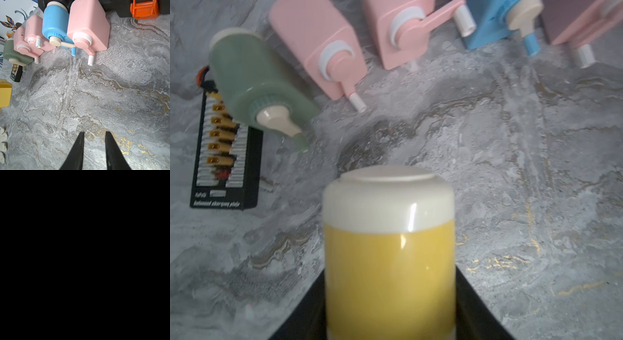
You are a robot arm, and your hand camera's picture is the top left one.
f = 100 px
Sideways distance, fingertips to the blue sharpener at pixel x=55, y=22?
left by 8.8 centimeters
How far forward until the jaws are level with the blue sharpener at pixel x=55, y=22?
17.3 centimeters
